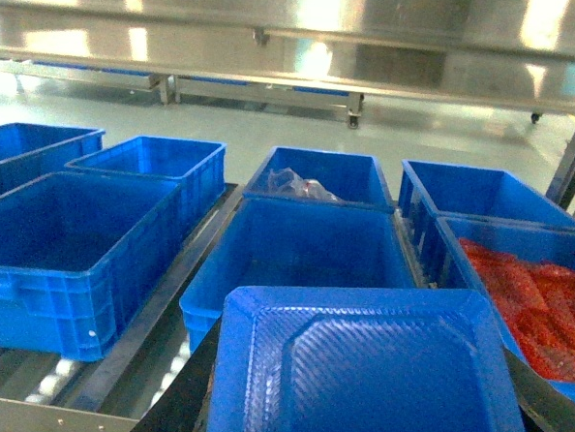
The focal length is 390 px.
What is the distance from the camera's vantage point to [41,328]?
0.59 meters

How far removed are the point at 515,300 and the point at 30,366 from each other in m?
0.83

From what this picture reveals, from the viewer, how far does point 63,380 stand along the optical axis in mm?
585

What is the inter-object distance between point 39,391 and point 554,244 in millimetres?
998

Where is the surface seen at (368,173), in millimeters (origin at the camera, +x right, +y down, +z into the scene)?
(270, -141, 1290)

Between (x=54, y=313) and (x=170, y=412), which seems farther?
(x=54, y=313)

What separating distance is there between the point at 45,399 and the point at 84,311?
0.13m

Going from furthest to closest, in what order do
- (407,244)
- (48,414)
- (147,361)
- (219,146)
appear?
(219,146), (407,244), (147,361), (48,414)

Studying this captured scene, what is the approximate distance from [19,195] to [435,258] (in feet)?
2.92

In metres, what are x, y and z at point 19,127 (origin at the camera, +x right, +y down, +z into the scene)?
(-0.927, -0.308, 1.370)

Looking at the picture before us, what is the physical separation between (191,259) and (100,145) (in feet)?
2.32

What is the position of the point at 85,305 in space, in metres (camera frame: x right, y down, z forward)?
(-0.290, 0.129, 0.562)

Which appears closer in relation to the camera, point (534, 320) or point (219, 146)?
point (534, 320)

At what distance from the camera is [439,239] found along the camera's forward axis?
817mm

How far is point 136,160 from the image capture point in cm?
132.9

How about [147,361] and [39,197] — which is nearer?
[147,361]

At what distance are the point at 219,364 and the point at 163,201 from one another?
2.572ft

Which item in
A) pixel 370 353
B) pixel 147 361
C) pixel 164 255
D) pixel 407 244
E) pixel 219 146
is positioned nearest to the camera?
pixel 370 353

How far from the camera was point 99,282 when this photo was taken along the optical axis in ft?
1.87

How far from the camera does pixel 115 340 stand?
63.7 centimetres

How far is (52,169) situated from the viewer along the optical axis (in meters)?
1.11

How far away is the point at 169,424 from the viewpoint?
0.196ft

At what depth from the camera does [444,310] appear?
64mm
